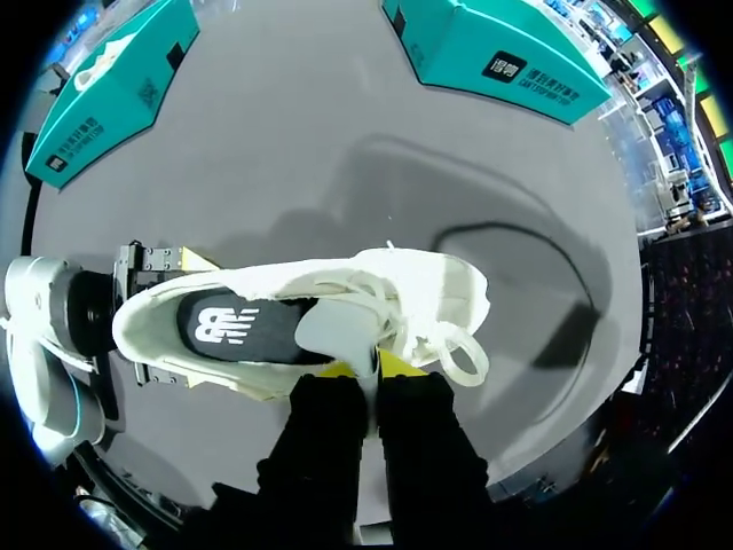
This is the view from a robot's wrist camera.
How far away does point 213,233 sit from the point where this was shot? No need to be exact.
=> That's 21 cm.
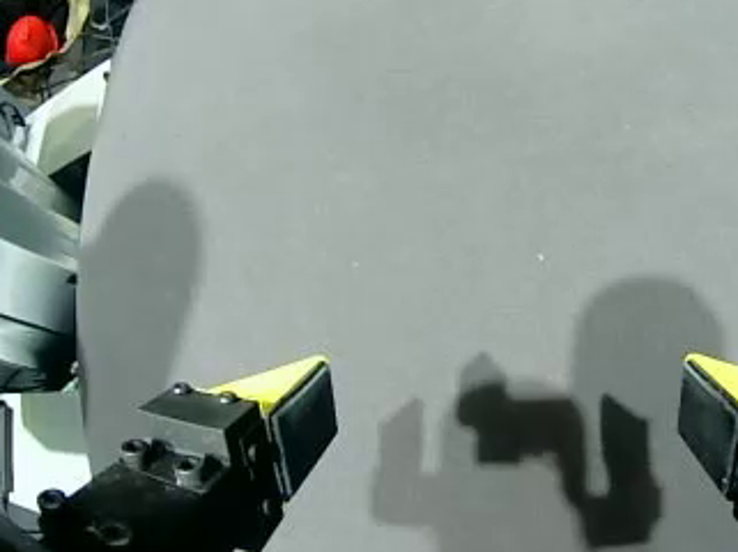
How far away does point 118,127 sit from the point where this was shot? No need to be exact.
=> That's 39 cm.
